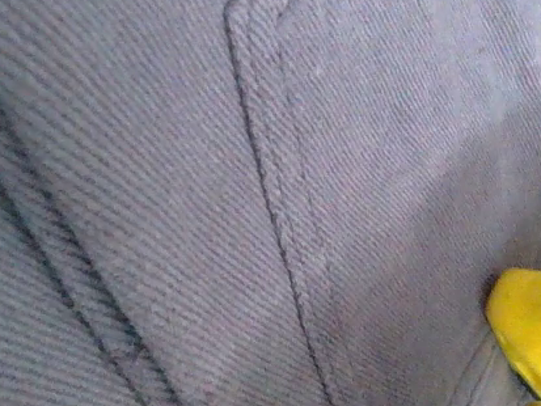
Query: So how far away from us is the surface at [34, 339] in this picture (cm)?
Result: 7.3 centimetres.
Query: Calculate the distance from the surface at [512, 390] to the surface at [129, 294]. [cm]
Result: 13.1 centimetres.
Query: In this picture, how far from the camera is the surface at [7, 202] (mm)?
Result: 72 millimetres.
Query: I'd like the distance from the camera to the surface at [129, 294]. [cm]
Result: 7.8 centimetres.
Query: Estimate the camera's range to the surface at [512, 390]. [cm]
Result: 15.4 centimetres.
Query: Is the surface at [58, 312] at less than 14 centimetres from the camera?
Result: Yes.
